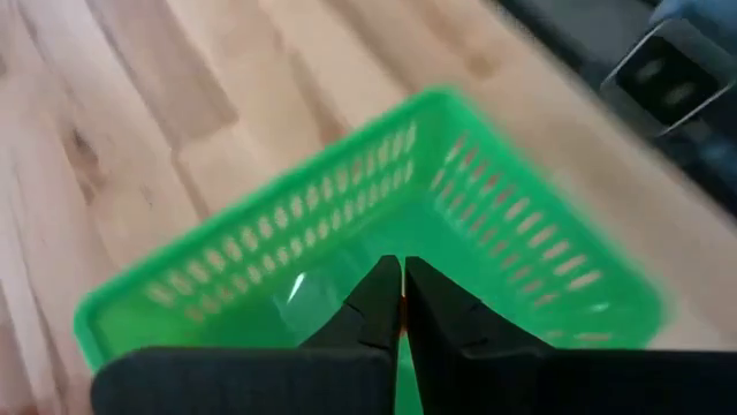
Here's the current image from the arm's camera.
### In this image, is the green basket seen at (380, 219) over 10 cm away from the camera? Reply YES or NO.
YES.

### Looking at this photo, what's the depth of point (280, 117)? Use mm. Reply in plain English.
Point (280, 117) lies at roughly 210 mm from the camera.

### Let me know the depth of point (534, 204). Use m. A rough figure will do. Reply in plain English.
The range from the camera to point (534, 204) is 0.14 m.

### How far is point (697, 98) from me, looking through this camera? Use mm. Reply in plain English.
The range from the camera to point (697, 98) is 196 mm.

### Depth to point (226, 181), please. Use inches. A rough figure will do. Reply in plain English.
Along the camera's viewing axis, point (226, 181) is 8 in out.

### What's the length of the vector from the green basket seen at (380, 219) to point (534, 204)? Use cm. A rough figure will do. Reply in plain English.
Point (534, 204) lies at a distance from the green basket seen at (380, 219) of about 7 cm.

